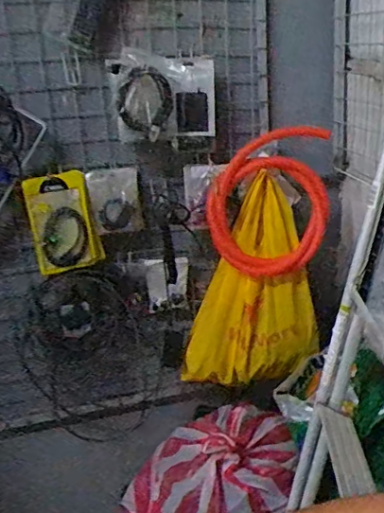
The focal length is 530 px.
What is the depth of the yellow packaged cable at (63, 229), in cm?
103.0
